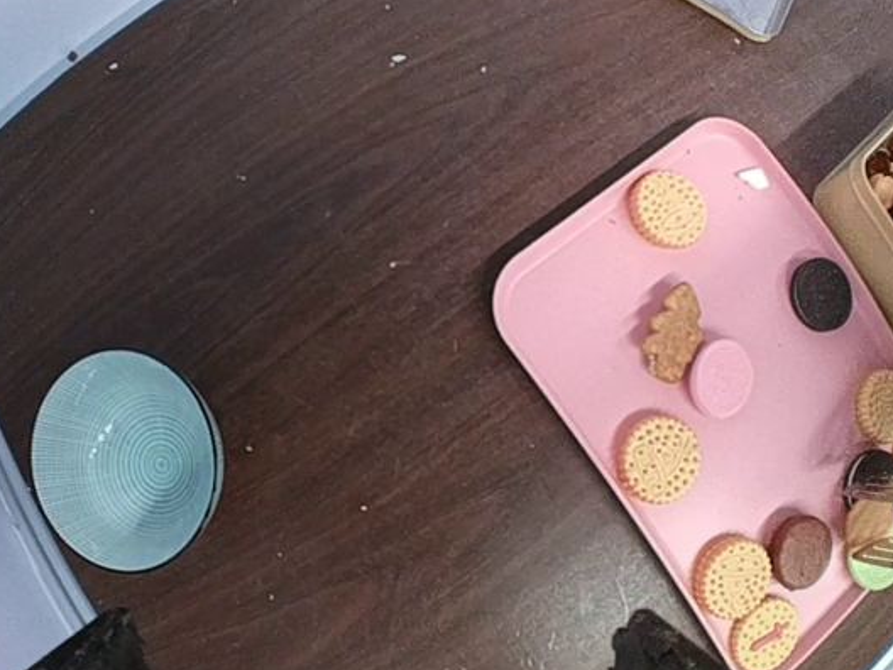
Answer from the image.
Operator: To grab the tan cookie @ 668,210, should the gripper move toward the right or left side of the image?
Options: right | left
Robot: right
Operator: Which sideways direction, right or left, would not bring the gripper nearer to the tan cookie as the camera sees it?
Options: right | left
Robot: left
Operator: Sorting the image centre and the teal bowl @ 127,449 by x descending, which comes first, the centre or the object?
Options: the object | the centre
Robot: the centre
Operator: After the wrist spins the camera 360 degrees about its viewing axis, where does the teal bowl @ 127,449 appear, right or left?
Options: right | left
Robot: left
